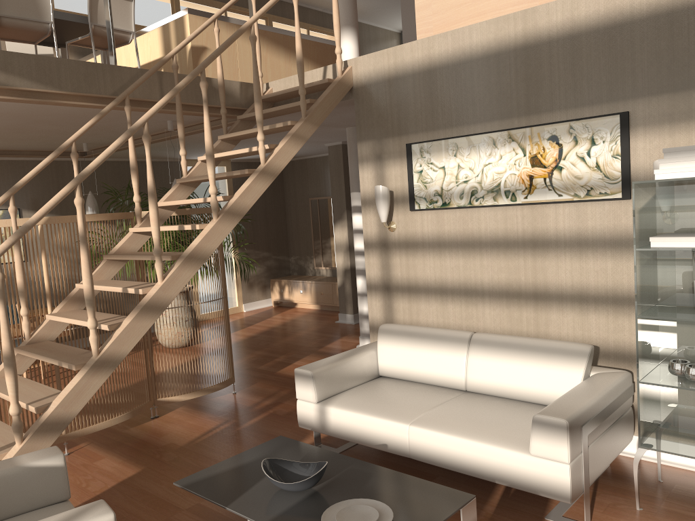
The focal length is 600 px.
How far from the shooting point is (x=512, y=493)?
320cm

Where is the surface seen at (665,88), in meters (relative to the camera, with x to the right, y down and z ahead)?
(1.71, -0.92, 3.23)

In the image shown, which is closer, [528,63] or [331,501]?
[331,501]

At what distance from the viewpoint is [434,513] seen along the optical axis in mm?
2474

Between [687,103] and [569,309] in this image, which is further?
[569,309]

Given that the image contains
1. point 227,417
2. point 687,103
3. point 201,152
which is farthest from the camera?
point 201,152

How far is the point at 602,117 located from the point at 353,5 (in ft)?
12.0

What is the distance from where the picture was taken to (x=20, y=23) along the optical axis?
472 cm

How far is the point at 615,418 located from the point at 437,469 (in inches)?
41.3

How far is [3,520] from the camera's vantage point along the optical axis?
247 centimetres

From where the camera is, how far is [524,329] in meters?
3.94

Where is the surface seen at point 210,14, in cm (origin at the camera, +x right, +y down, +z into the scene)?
(-140, -252, 615)

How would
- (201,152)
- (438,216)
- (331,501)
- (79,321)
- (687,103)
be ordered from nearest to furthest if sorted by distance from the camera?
(331,501), (687,103), (79,321), (438,216), (201,152)

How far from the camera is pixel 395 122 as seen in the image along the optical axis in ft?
14.5

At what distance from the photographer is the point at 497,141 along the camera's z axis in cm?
390

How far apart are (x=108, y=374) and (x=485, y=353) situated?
214 cm

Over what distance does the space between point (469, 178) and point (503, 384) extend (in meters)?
1.40

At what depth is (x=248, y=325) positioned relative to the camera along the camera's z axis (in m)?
8.38

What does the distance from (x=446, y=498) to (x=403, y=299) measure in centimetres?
211

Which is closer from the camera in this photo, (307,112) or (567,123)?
(567,123)

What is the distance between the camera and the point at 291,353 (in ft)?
21.7

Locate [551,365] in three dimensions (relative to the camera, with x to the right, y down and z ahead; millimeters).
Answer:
(1132, 582, 3340)

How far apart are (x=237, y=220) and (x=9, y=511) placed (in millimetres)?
2001
